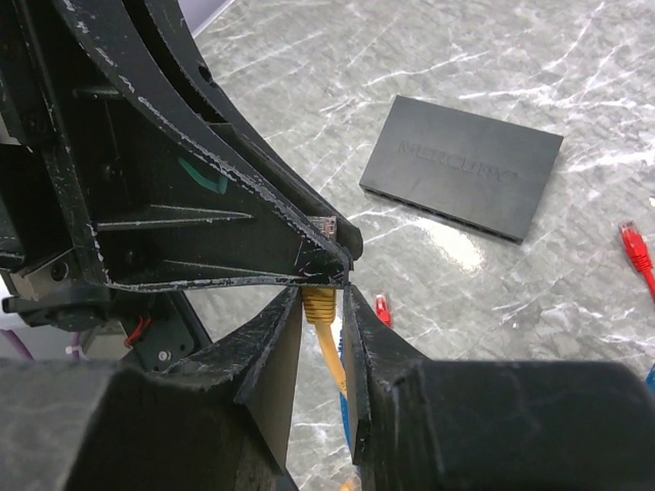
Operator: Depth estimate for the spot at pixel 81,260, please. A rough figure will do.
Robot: 5 inches
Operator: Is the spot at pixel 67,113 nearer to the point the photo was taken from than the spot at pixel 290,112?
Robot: yes
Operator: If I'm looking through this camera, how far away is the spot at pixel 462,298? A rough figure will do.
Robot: 15 inches
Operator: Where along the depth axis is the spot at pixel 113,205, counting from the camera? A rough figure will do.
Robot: 5 inches
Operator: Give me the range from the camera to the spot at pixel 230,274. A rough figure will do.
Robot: 5 inches
